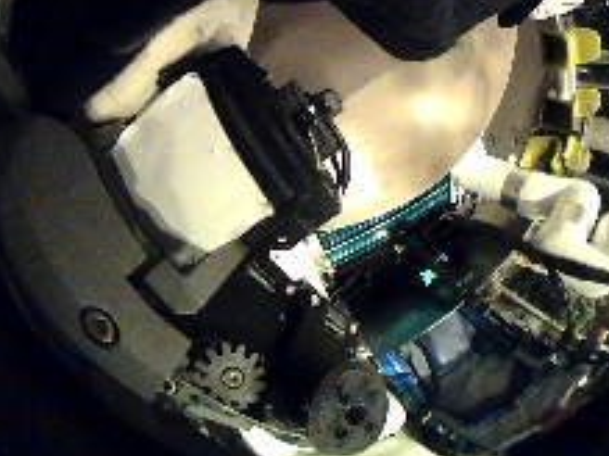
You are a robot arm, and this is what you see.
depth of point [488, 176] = 0.339 m
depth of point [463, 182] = 0.401 m
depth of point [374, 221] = 0.418 m
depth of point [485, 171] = 0.344 m
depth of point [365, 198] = 0.300 m
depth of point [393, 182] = 0.296 m
